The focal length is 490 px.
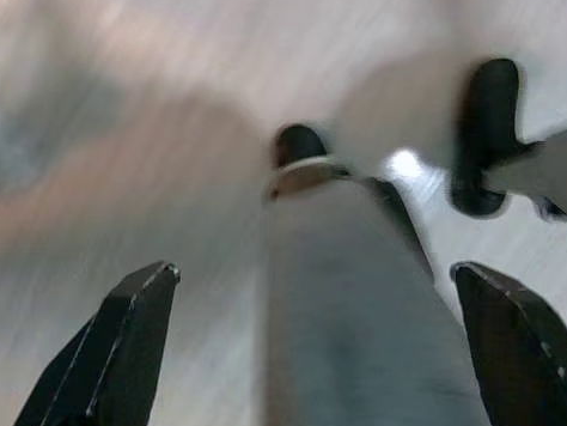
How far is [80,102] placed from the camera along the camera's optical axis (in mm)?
599

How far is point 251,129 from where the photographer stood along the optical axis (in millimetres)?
611

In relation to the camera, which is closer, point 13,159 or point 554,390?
point 554,390

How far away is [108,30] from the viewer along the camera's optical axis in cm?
57.9

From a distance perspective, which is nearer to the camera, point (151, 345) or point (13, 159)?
point (151, 345)

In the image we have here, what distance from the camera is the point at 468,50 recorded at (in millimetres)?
585

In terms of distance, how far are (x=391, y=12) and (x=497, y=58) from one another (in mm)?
141

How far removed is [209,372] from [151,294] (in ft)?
2.020

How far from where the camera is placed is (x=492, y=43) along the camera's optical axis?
58.3cm

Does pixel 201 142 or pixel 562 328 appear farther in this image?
pixel 201 142

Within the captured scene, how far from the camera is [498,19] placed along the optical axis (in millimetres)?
574

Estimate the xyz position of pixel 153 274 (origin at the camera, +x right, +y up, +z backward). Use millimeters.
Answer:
(-27, -13, -101)

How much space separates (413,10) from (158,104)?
0.332 m

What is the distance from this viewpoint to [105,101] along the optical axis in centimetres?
60.0

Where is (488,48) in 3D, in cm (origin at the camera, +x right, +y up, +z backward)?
(25.0, 20.1, -58.5)

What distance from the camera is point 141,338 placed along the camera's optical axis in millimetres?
87

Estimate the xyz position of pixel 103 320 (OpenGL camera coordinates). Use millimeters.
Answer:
(-31, -18, -84)

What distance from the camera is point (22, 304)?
2.234ft

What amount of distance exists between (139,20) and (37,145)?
0.673ft

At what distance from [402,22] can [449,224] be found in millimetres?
265
